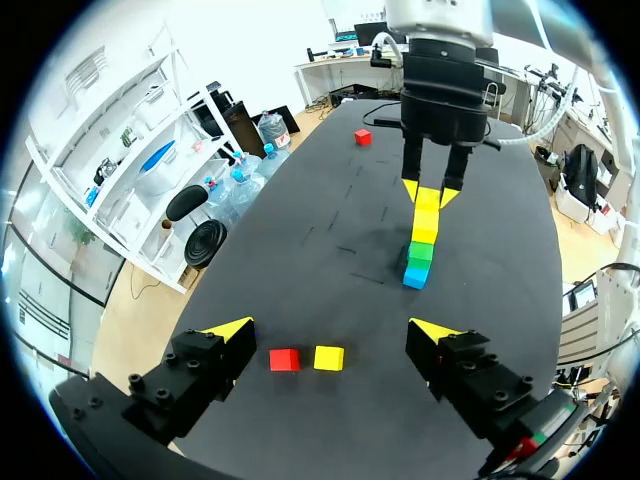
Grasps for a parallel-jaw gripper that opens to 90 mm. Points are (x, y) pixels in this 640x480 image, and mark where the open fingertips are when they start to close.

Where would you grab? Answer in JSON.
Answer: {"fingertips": [[312, 357], [351, 359]]}

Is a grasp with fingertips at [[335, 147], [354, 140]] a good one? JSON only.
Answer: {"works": false, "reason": "finger_hits_object"}

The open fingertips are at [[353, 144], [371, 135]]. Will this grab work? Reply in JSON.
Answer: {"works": true}

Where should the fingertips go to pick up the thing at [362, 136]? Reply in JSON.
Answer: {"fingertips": [[353, 137], [373, 143]]}

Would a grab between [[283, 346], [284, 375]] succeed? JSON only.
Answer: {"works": true}

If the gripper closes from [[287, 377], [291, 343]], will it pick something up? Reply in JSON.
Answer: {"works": true}

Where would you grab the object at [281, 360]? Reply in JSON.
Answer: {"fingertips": [[287, 345], [287, 376]]}

